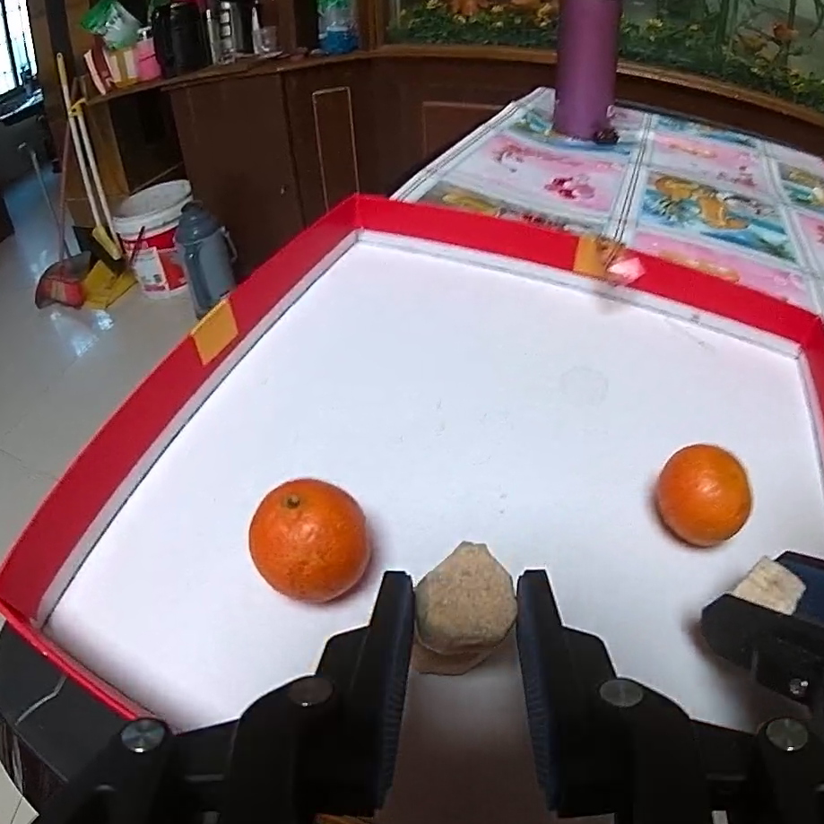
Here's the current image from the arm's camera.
### Is the orange fruit at x=309, y=542 thinner than 2.2 centimeters in width?
no

### Tell me whether the purple flask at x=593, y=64 has to head closer to the camera or farther from the camera to reach the orange fruit at x=309, y=542.
closer

### To put the orange fruit at x=309, y=542 where the purple flask is, should it go right or left in the photo?
right

